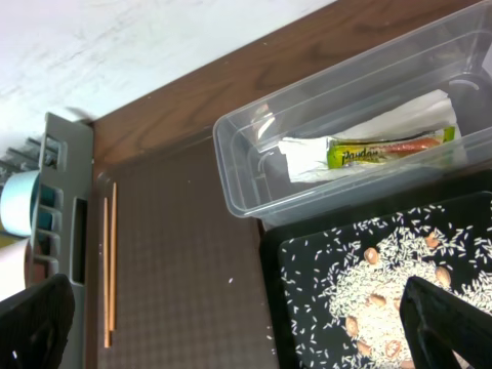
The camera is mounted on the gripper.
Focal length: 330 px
Do I correct left or right to get aligned with the black tray located at 476,188?
1: right 2: left
-> 1: right
Report the distance the black tray located at 476,188 lies ahead of the fingertips along the gripper's heading.
1: 407 millimeters 2: 246 millimeters
-> 2: 246 millimeters
